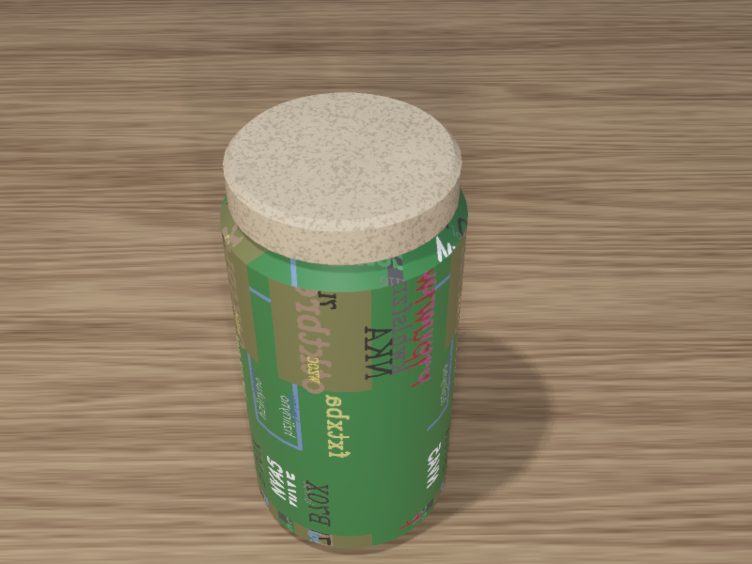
Judging by eye, the jar at pixel [346, 309] is 0.245 m from the camera.
Comparing how far the point at [166, 209] and the point at [351, 485] are from the camera, the nearer is the point at [351, 485].
As the crow flies, the point at [213, 280] to the jar at pixel [346, 309] is 0.202 m.
The range from the camera to the point at [331, 258] is 0.237 m.
Between the point at [393, 131] and the point at [213, 280], the object deeper in the scene is the point at [213, 280].
